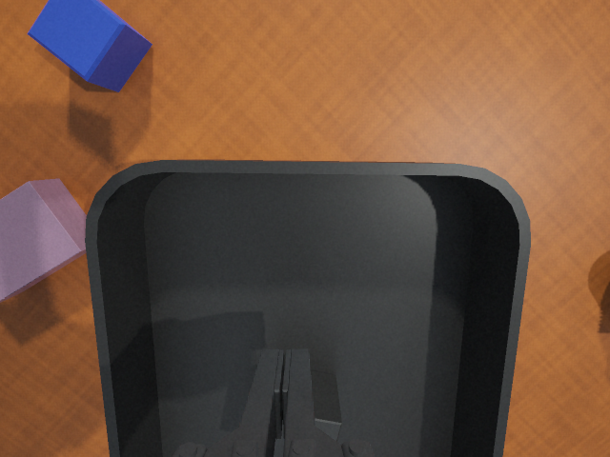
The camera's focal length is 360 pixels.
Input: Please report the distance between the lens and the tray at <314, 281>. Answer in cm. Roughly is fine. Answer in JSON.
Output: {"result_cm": 19}
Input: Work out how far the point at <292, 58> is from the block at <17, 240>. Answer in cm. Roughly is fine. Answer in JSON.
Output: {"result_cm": 15}
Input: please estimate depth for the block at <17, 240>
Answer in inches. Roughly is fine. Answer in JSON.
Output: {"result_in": 6}
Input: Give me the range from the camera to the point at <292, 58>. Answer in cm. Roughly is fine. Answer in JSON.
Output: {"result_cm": 17}
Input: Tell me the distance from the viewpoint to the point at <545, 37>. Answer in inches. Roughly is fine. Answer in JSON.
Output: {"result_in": 6}
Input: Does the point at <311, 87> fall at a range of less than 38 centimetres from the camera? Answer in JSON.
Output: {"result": true}
